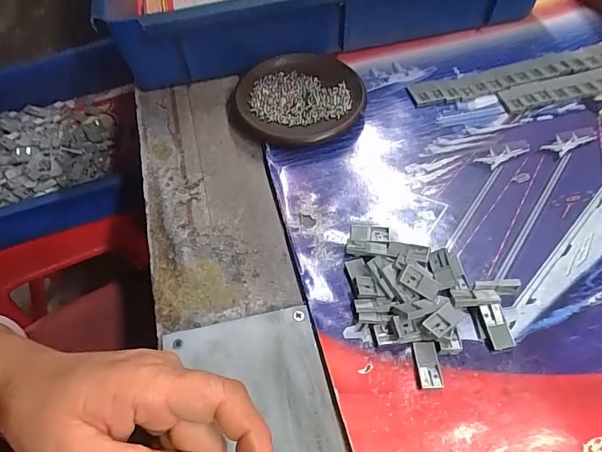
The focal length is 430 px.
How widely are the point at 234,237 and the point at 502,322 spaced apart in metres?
0.19

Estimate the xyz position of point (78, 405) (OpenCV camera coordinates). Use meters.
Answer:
(-0.095, 0.077, 0.180)

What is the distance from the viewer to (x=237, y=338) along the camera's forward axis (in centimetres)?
26.6

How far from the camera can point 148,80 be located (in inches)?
15.79

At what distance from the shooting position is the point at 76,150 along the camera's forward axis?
58.9cm

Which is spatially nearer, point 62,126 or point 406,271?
point 406,271

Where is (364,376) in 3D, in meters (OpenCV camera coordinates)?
(0.038, 0.090, 0.256)

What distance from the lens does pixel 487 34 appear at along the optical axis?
433mm

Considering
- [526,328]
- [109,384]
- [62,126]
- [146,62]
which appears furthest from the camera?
[62,126]

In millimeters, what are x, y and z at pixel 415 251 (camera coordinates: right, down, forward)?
(78, 18, 295)

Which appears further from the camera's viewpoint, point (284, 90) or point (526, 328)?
point (284, 90)

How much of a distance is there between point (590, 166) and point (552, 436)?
0.686 ft

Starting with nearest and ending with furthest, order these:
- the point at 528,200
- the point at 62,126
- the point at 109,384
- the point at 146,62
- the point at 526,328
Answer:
the point at 109,384 < the point at 526,328 < the point at 528,200 < the point at 146,62 < the point at 62,126

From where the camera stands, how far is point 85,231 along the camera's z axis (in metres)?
0.58

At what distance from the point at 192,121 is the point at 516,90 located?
11.30 inches

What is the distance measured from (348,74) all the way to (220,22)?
0.12 meters

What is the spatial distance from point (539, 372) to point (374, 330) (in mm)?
97

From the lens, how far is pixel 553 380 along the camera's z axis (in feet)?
0.83

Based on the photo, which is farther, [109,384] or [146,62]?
[146,62]

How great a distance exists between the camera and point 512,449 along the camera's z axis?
0.768ft

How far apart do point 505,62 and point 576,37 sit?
79 millimetres

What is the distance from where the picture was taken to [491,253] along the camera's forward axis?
0.992 ft

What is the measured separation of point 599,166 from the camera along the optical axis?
0.34 metres
